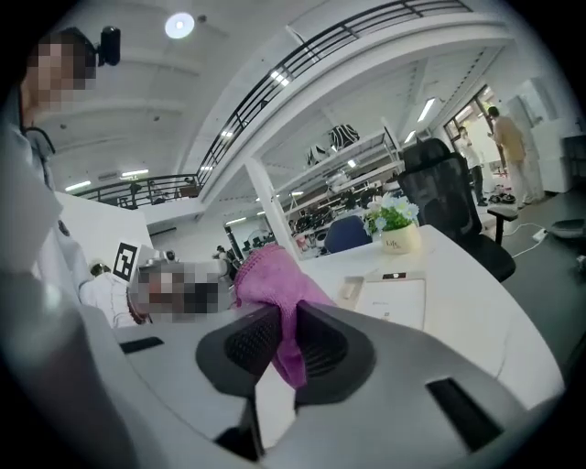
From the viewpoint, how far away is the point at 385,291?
177mm

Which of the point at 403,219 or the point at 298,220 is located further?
the point at 298,220

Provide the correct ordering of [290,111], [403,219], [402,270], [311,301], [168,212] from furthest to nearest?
[168,212]
[290,111]
[403,219]
[402,270]
[311,301]

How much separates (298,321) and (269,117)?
2.58 metres

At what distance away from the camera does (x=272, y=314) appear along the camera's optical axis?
0.286 feet

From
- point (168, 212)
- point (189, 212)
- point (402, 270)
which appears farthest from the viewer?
point (189, 212)

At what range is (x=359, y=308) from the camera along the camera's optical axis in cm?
18.4

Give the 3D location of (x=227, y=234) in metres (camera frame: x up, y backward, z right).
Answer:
(-0.055, -5.288, -2.584)

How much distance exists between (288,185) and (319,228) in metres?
0.91

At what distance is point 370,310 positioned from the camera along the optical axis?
0.552 ft

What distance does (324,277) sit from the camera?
480 millimetres

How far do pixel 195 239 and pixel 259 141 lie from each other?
4.00 m

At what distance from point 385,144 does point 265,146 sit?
1955mm

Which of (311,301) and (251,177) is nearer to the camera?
(311,301)

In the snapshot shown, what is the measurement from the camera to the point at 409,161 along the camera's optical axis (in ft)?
2.38

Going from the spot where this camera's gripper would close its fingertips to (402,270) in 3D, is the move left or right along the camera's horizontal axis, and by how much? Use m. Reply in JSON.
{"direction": "right", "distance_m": 0.287}

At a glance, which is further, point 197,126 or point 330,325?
point 197,126

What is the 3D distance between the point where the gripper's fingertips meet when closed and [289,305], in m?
0.01

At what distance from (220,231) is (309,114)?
4887 millimetres

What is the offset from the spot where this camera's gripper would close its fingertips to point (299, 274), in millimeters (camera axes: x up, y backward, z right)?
(19, -3, 14)

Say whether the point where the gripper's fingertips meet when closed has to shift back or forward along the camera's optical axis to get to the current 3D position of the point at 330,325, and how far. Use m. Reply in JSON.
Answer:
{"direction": "back", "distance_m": 0.039}

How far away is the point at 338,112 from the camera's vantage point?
2.00 meters

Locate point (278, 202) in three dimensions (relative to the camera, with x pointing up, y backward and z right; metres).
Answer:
(0.552, -2.512, -0.234)

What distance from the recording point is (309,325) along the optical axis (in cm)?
8.5

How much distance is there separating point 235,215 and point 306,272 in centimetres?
561.7

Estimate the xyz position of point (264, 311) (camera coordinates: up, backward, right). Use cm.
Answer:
(-5.2, -8.3, -1.8)

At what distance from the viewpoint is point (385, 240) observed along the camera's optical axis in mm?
400
